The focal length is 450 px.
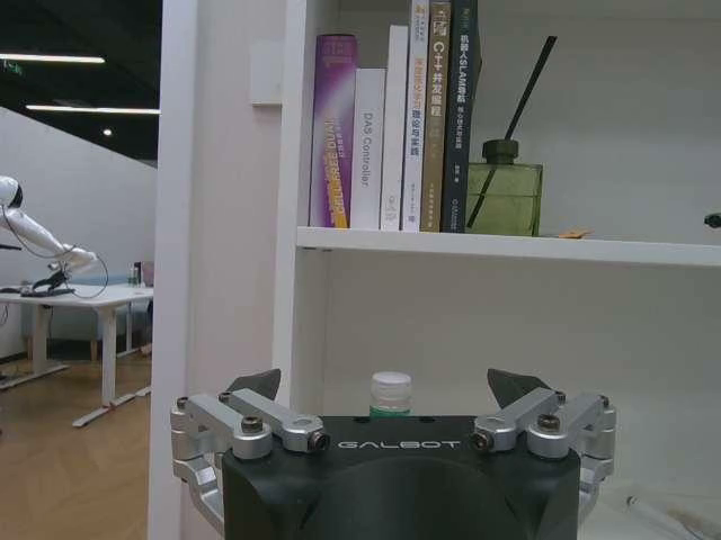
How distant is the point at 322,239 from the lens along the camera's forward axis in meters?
0.408

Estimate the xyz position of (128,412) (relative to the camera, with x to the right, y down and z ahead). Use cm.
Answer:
(-141.3, 82.8, 270.5)

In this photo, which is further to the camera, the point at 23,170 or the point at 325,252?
the point at 23,170

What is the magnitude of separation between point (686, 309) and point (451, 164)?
437 mm

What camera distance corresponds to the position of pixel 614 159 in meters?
0.614

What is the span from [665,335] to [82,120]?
6.501m

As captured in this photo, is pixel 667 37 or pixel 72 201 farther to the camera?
pixel 72 201

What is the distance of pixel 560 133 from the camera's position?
0.616m

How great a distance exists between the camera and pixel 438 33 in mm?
440

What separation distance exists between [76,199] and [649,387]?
14.796 ft

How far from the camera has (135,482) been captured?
1960 millimetres

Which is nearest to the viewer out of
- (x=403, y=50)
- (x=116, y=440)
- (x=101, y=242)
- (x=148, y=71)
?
(x=403, y=50)

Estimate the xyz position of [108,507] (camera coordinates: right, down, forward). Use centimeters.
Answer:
(-100.4, 92.2, 176.5)

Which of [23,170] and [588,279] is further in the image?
[23,170]

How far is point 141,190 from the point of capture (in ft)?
15.862

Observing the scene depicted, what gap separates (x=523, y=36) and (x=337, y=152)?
358mm

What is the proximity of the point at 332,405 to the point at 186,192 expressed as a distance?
0.375m

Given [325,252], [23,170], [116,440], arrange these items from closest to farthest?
[325,252]
[116,440]
[23,170]

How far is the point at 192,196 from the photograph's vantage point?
2.130ft

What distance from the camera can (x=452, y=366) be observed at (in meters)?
0.640

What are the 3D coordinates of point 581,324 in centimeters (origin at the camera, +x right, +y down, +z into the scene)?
(31.3, 6.8, 62.8)

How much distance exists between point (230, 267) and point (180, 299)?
0.282 feet

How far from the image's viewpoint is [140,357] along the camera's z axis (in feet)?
13.031
